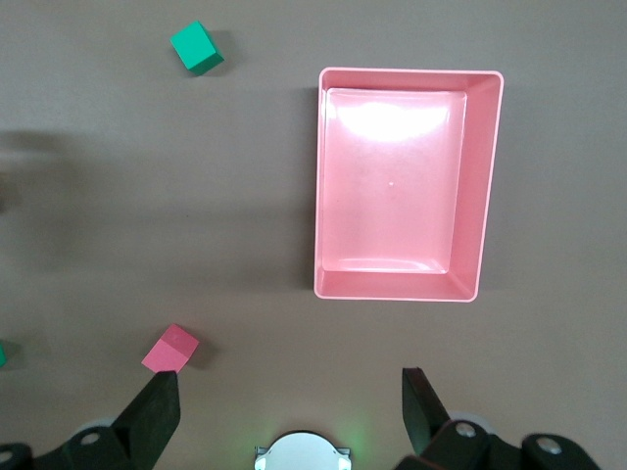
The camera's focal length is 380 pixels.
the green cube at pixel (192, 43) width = 0.05 meters.
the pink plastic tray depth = 0.60 meters.
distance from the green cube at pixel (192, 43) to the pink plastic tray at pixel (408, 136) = 0.35 meters.
